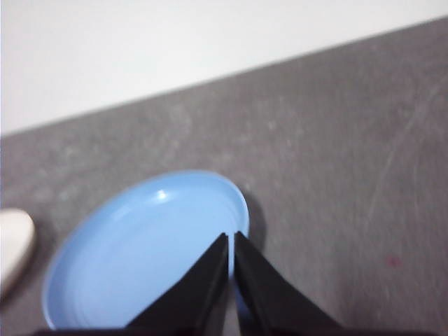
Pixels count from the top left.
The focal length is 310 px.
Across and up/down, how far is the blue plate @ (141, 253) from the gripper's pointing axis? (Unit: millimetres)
left by 89 millimetres; down by 121 millimetres

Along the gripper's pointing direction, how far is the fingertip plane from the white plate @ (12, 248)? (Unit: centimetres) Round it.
22 centimetres

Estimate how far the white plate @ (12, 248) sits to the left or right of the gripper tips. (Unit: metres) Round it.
left by 0.26 metres

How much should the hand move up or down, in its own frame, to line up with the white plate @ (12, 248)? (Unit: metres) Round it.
down by 0.16 metres

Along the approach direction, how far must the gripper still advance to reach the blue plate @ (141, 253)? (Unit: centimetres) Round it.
16 centimetres

